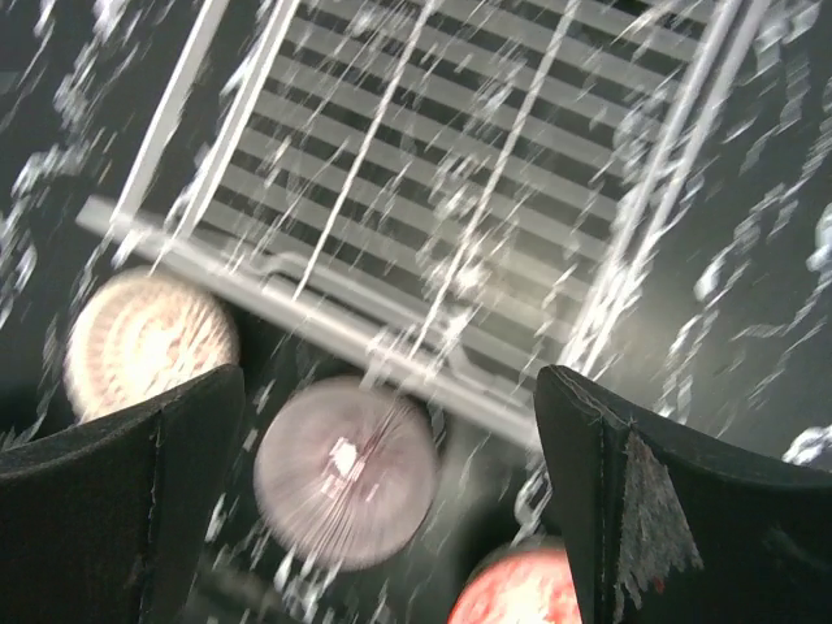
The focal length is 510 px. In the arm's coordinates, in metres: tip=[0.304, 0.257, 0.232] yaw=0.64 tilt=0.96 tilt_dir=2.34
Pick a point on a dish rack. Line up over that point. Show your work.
Dish rack: at (423, 187)
Where the gripper would land: (451, 360)
Error right in the picture ≈ -0.019 m
Error up in the picture ≈ 0.124 m
Picture right, in the arm's axes = (cos(yaw), sin(yaw)) = (cos(0.64), sin(0.64)) = (0.802, 0.597)
Picture up, in the arm's axes = (-sin(yaw), cos(yaw)) = (-0.597, 0.802)
Move = error right × picture right + error up × picture up = -0.019 × (0.802, 0.597) + 0.124 × (-0.597, 0.802) = (-0.089, 0.088) m
New position = tip + move = (0.304, 0.257) + (-0.089, 0.088) = (0.215, 0.345) m
Length of the move = √((-0.089)² + 0.088²) = 0.125 m
Lined up to begin with (within 0.02 m)? 0.125 ≥ 0.02, so no
